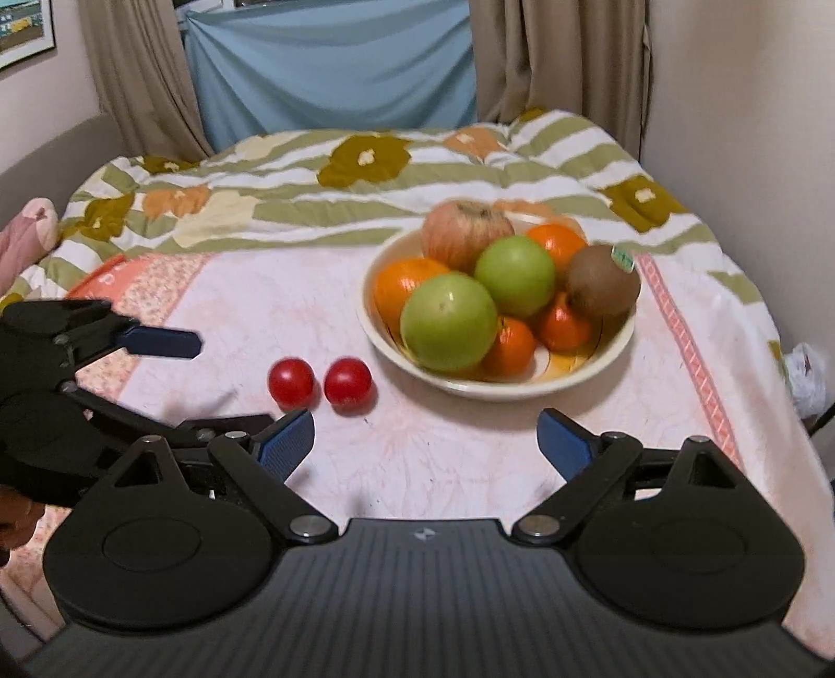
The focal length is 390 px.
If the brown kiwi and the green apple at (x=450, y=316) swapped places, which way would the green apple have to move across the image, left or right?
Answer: right
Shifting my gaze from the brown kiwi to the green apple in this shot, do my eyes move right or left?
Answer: left
